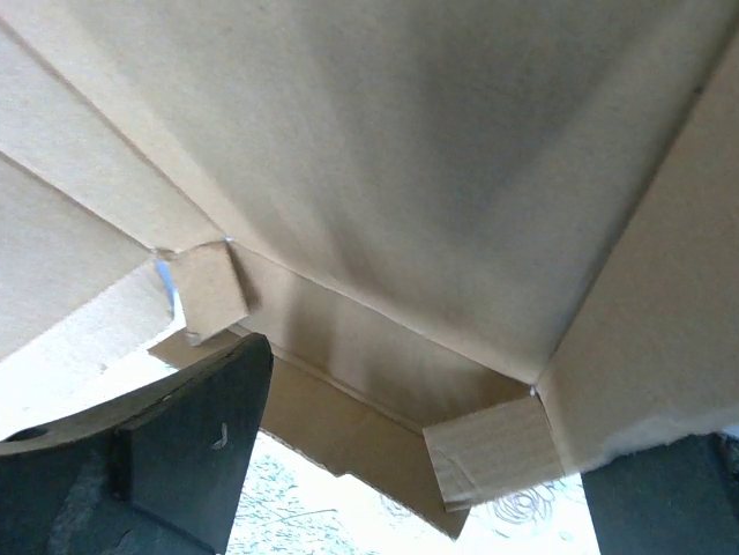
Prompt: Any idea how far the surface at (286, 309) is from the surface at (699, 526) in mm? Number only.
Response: 152

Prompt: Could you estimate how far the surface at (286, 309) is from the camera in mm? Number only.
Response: 196

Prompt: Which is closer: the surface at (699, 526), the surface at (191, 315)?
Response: surface at (699, 526)

